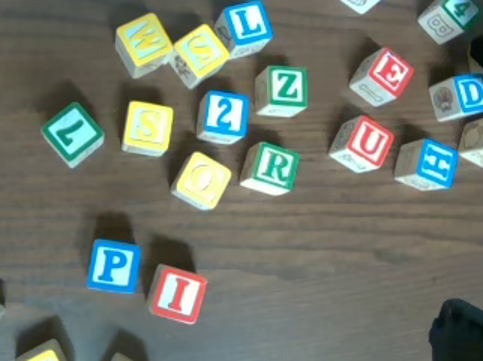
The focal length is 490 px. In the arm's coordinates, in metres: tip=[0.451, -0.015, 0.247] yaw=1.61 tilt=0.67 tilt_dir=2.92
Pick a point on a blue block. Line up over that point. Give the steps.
Blue block: pixel (116, 255)
Going straight down, the gripper lands at: (119, 273)
Gap right in the picture: about -0.003 m
Gap up in the picture: about 0.012 m
Picture right, in the arm's axes = (cos(yaw), sin(yaw)) = (cos(1.61), sin(1.61)) = (-0.039, 0.999)
Picture up, in the arm's axes = (-sin(yaw), cos(yaw)) = (-0.999, -0.039)
Move = gap right * picture right + gap up * picture up = -0.003 * (-0.039, 0.999) + 0.012 * (-0.999, -0.039) = (-0.012, -0.003) m
New position = tip + move = (0.451, -0.015) + (-0.012, -0.003) = (0.439, -0.018) m
Length of the move = sqrt((-0.012)^2 + (-0.003)^2) = 0.012 m
Lined up before moving (within 0.02 m)? 0.012 < 0.02, so yes
